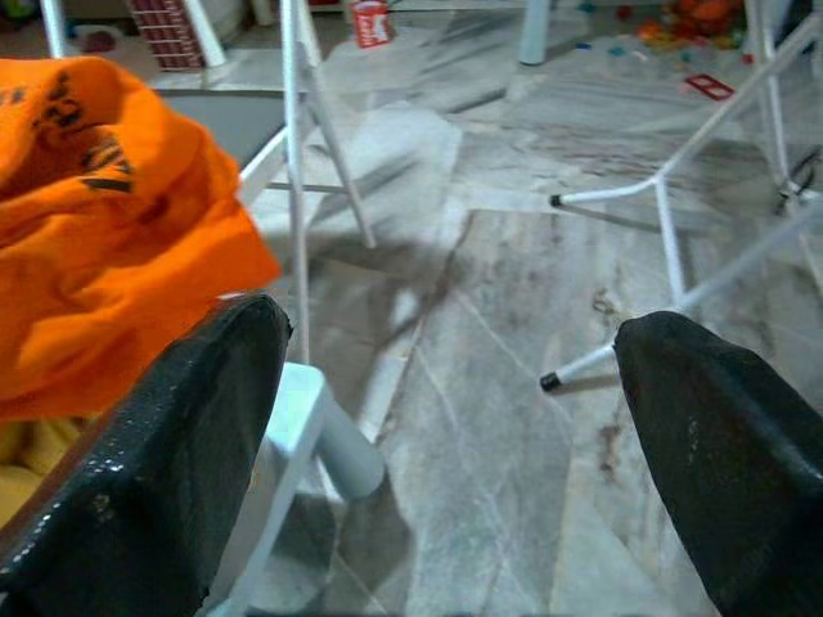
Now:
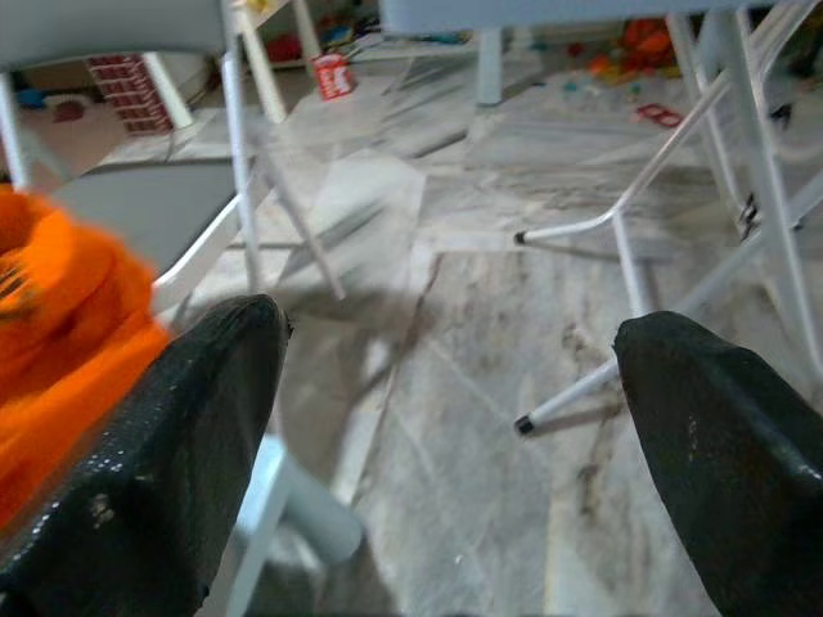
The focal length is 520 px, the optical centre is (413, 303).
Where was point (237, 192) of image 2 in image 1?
[285, 124]
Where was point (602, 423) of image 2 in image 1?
hidden
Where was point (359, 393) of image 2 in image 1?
[386, 340]
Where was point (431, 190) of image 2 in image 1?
[466, 147]
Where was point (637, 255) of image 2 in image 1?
[675, 225]
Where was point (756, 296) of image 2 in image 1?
[794, 276]
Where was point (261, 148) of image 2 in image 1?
[311, 84]
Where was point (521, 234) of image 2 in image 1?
[557, 197]
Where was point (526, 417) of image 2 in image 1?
[551, 375]
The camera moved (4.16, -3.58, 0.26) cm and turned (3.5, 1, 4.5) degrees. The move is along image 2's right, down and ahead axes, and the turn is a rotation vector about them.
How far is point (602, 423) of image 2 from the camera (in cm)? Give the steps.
Match in image 1: hidden, so can't triangulate
Depth by eye ≈ 87.3 cm
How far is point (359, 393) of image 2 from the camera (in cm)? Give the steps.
Match in image 1: (386, 340)
Lens distortion: small
With the camera's turn undone = (386, 340) rotated by (-3.5, -1, -4.5) degrees = (381, 375)
Disparity in x = 381 − 359 = 22 px
Pixels from centre = 381 − 413 = -32 px
Depth = (focal length × move right − pixels from centre × move ahead) ÷ disparity = (520 × 4.16 − (-32) × 0.26) ÷ 22 = (2163.2 − (-8.32)) ÷ 22 = 2171.52 ÷ 22 = 98.7 cm
